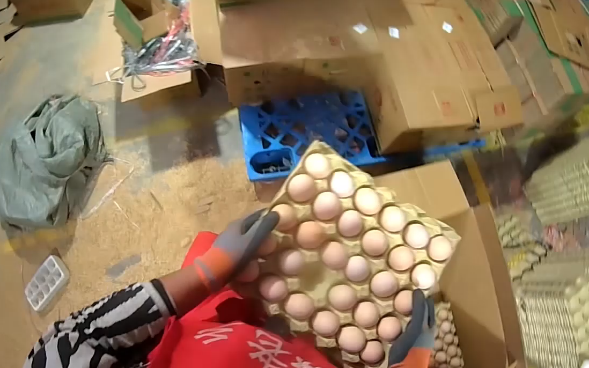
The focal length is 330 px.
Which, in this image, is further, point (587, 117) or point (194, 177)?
point (587, 117)

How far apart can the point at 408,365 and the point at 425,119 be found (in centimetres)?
94.0

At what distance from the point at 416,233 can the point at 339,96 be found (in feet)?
3.636

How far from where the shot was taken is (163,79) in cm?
117.6

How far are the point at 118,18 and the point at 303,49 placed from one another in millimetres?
845

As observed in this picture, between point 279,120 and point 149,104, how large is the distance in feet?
2.251

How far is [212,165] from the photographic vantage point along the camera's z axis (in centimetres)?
145.3

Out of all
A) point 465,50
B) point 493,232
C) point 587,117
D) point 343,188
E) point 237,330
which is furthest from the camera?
point 587,117

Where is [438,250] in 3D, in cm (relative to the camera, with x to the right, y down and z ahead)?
(23.1, 11.0, 49.0)

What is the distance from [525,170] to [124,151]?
2256 mm

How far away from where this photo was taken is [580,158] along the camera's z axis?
1151 millimetres

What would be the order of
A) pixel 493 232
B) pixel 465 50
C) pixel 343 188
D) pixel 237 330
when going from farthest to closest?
pixel 465 50 > pixel 493 232 > pixel 343 188 > pixel 237 330

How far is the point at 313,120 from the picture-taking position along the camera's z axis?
1476 mm

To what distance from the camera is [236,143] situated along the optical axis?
4.919 feet

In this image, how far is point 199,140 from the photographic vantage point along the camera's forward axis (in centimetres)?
150.5

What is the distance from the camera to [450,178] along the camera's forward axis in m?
0.846

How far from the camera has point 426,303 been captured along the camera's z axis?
438 mm

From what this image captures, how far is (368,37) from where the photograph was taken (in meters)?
1.211

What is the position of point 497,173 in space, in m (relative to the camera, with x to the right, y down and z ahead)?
(1.152, -0.049, 1.620)

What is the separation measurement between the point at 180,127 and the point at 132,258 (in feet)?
2.133

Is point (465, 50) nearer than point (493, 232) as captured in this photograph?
No

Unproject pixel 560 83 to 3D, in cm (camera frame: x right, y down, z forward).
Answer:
(119.7, -44.1, 107.2)
